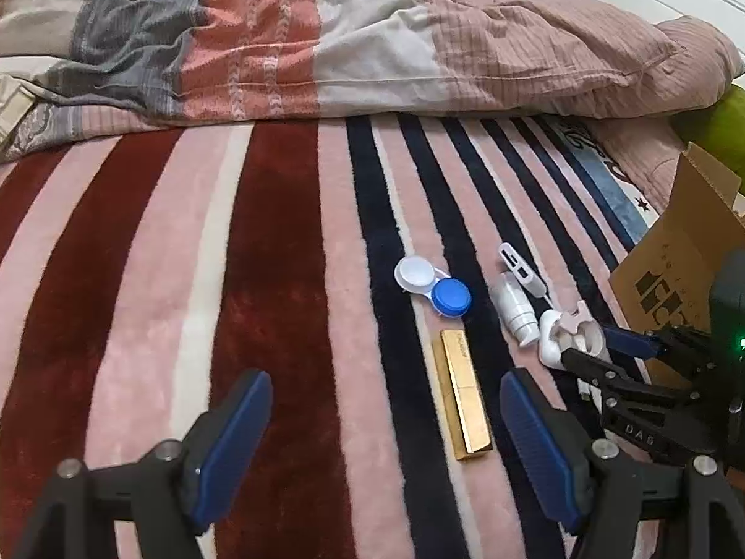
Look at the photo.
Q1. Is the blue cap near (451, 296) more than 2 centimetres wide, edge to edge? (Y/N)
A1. Y

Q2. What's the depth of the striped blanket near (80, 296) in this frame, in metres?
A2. About 0.202 metres

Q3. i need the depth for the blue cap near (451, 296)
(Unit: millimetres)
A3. About 279 millimetres

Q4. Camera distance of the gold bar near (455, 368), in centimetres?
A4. About 24.2 centimetres

